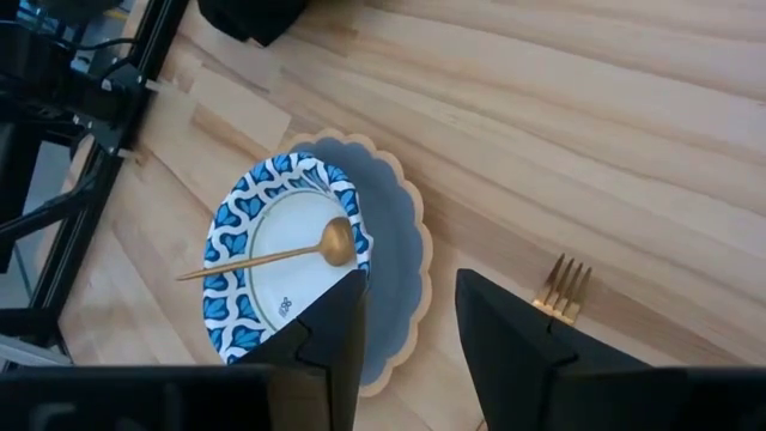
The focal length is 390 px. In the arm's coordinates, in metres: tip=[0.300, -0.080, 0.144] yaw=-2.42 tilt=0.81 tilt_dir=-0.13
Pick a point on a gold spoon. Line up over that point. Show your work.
Gold spoon: pixel (287, 254)
Going straight down, the gripper lands at: (544, 297)
Error right in the picture ≈ -0.202 m
Error up in the picture ≈ 0.039 m
Picture right, in the arm's axes = (cos(yaw), sin(yaw)) = (cos(-2.42), sin(-2.42)) = (-0.751, -0.661)
Picture up, in the arm's axes = (-sin(yaw), cos(yaw)) = (0.661, -0.751)
Move = error right × picture right + error up × picture up = -0.202 × (-0.751, -0.661) + 0.039 × (0.661, -0.751) = (0.177, 0.104) m
Goal = tip + move = (0.300, -0.080) + (0.177, 0.104) = (0.477, 0.024) m
Length of the move = √(0.177² + 0.104²) = 0.205 m
Lined up before moving (within 0.02 m)? 0.205 ≥ 0.02, so no
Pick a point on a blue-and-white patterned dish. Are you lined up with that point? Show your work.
Blue-and-white patterned dish: pixel (245, 222)
Going straight down, the gripper lands at: (544, 297)
Error right in the picture ≈ -0.245 m
Error up in the picture ≈ 0.070 m
Picture right, in the arm's axes = (cos(yaw), sin(yaw)) = (cos(-2.42), sin(-2.42)) = (-0.751, -0.661)
Picture up, in the arm's axes = (-sin(yaw), cos(yaw)) = (0.661, -0.751)
Move = error right × picture right + error up × picture up = -0.245 × (-0.751, -0.661) + 0.070 × (0.661, -0.751) = (0.230, 0.109) m
Goal = tip + move = (0.300, -0.080) + (0.230, 0.109) = (0.530, 0.029) m
Length of the move = √(0.230² + 0.109²) = 0.255 m
Lined up (within 0.02 m)? 0.255 ≥ 0.02, so no
